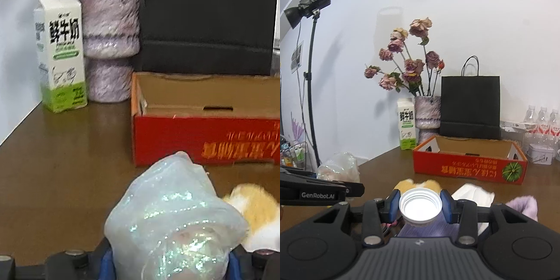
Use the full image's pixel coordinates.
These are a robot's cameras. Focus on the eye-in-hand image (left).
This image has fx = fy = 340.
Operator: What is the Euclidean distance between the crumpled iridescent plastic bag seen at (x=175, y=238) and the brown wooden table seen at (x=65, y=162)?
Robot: 0.371 m.
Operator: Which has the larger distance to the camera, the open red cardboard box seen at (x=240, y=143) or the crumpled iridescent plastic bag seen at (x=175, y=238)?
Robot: The open red cardboard box.
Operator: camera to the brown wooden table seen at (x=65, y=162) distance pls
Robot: 0.457 m.
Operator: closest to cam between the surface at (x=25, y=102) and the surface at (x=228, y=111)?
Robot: The surface at (x=228, y=111).
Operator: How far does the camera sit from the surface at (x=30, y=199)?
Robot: 0.373 m.
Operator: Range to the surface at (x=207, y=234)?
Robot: 0.107 m.
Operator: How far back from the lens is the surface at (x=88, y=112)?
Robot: 0.630 m.
